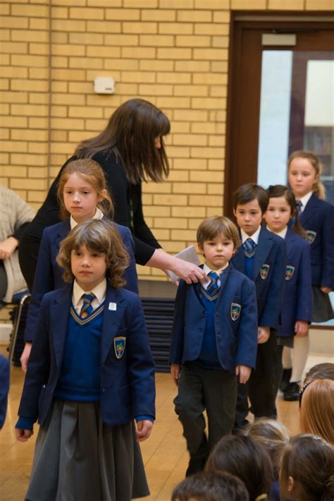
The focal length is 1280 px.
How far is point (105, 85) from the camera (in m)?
10.98
